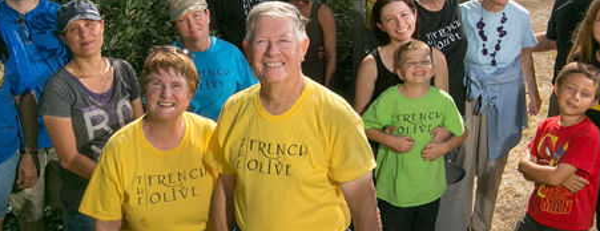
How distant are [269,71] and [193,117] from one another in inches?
28.7

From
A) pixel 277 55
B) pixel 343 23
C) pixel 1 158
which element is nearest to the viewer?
pixel 277 55

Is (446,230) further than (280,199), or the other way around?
(446,230)

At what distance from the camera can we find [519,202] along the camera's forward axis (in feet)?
21.6

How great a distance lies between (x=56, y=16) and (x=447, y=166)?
8.97 feet

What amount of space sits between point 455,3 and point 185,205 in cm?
262

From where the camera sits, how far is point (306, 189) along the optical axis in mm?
2933

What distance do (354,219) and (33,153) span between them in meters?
2.28

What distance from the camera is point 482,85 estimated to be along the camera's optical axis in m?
5.10

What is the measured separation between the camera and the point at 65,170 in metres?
4.23

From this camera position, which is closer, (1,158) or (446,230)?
(1,158)

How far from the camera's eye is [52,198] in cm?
467

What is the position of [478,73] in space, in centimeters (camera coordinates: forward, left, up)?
(509, -120, 28)

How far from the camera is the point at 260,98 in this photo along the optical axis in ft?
9.83

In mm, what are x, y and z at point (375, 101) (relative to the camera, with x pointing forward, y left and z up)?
(4461, -448, 84)

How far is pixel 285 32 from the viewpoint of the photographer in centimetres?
282

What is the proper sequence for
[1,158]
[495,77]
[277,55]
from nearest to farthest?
[277,55]
[1,158]
[495,77]

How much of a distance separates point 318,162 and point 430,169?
1.72 m

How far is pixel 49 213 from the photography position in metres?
6.03

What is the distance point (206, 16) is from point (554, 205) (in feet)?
7.40

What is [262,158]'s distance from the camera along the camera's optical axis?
294 cm

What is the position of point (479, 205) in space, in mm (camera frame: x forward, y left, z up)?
(5447, -1284, -641)

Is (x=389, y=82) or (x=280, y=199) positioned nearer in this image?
(x=280, y=199)
